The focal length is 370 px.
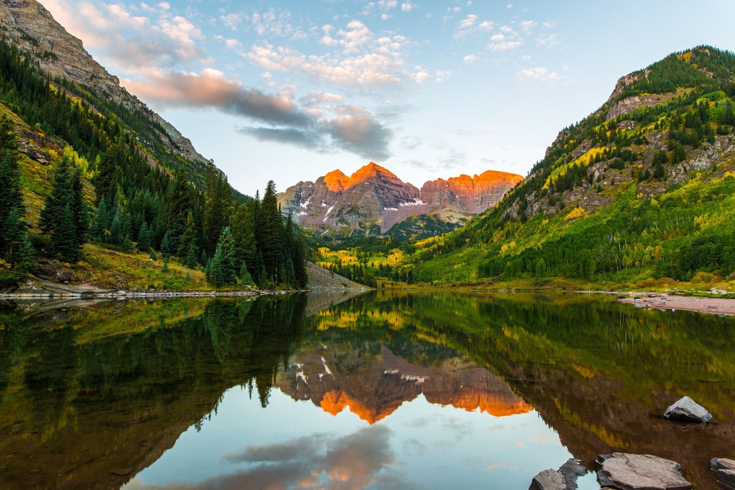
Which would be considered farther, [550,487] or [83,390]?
[83,390]

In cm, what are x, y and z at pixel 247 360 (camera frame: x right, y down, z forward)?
(-707, 678, 2166)

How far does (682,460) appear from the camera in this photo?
9.95 m

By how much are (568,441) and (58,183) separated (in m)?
81.6

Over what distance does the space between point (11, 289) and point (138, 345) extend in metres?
47.7

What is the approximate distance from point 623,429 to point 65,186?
82779 millimetres

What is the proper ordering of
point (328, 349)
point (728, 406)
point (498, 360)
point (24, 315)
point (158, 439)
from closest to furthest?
1. point (158, 439)
2. point (728, 406)
3. point (498, 360)
4. point (328, 349)
5. point (24, 315)

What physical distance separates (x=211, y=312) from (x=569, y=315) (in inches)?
1876

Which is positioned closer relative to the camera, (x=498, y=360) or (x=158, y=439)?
(x=158, y=439)

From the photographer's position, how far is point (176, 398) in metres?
14.2

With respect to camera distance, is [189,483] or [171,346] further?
[171,346]

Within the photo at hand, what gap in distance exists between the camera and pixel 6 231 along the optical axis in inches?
2093

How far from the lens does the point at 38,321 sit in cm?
3153

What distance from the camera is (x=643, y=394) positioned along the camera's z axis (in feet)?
51.1

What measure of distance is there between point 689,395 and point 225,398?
62.9ft

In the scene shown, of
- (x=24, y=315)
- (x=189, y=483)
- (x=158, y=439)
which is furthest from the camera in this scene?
(x=24, y=315)

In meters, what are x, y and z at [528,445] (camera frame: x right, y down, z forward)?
(5.09, 6.34, 11.66)

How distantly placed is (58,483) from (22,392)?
330 inches

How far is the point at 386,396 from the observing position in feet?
55.4

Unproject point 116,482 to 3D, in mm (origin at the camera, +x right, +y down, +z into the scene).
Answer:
(-5692, 5389, 8344)

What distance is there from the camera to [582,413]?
45.1 feet

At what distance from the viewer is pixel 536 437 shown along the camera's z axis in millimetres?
12203

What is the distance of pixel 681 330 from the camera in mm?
33906
